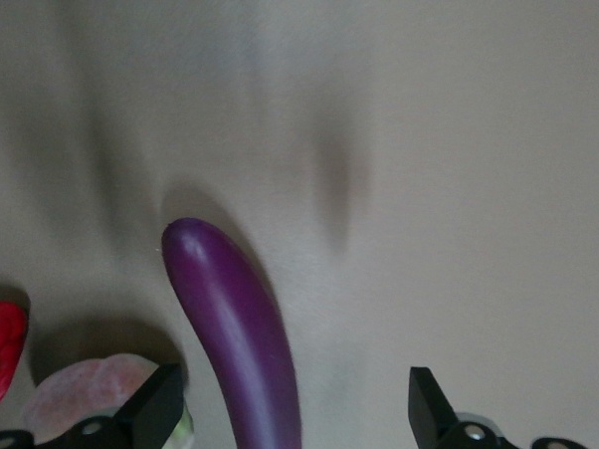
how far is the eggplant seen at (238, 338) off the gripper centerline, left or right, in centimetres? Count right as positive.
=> -2.9
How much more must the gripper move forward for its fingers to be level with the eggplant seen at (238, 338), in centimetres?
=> 2.0
